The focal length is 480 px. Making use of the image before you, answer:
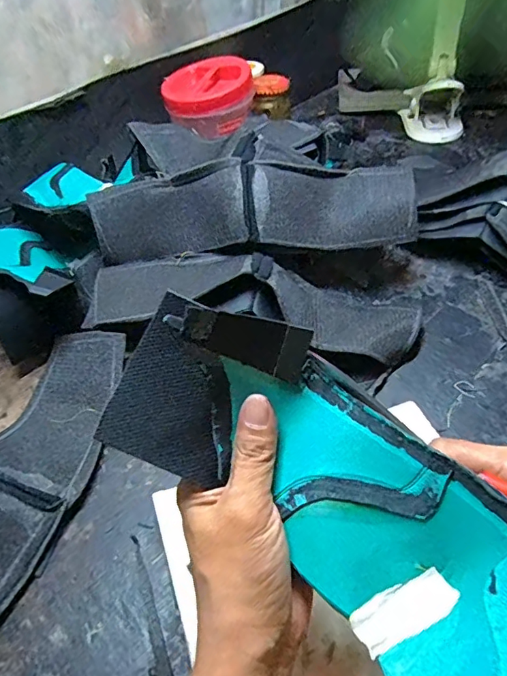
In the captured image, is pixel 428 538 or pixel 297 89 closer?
pixel 428 538

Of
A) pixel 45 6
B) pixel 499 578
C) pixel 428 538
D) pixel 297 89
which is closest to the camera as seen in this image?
pixel 499 578

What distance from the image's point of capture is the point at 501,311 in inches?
18.96

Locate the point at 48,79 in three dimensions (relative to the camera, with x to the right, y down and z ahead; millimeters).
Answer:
(-259, -327, 606)

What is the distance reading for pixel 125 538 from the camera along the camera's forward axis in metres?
0.365

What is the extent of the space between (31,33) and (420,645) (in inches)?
27.71

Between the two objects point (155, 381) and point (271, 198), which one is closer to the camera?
point (155, 381)

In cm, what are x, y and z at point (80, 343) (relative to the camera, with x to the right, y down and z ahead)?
(-16.7, 0.5, 46.3)

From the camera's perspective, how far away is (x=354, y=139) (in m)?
0.759

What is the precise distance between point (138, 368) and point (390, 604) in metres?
0.160

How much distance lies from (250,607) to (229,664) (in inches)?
0.92

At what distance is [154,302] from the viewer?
1.513ft

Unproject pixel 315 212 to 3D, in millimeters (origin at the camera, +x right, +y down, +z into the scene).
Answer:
(62, -125, 479)

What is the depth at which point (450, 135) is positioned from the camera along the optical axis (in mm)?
722

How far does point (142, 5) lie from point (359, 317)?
1.724 ft

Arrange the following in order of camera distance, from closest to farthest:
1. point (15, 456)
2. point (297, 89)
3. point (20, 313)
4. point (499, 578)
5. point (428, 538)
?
point (499, 578)
point (428, 538)
point (15, 456)
point (20, 313)
point (297, 89)

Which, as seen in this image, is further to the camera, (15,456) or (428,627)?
(15,456)

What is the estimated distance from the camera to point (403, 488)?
227 millimetres

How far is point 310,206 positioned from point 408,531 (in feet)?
1.103

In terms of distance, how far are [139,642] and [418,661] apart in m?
0.197

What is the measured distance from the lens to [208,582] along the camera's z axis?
214 mm

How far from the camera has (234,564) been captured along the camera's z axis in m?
0.211

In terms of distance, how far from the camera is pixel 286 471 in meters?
0.242
